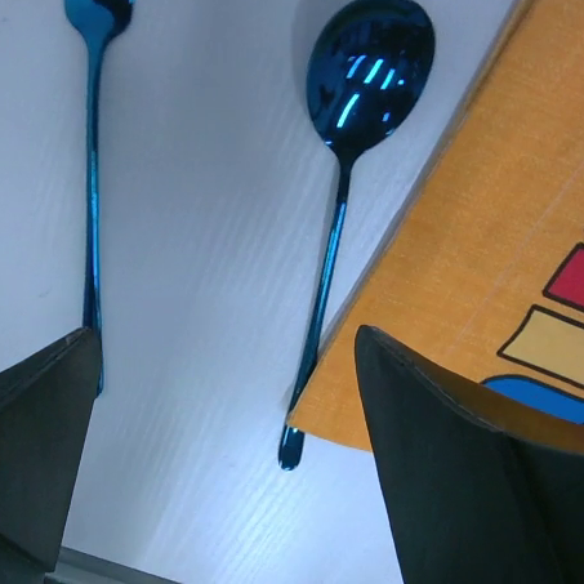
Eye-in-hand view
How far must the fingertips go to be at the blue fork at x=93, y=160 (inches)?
3.6 in, roughly.
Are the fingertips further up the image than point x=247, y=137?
No.
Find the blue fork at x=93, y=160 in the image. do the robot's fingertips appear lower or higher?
In the image, the robot's fingertips appear lower than the blue fork at x=93, y=160.
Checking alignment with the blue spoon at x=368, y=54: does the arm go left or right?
Right, judging by the image.
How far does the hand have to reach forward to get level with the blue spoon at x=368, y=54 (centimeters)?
Looks like 6.7 cm.
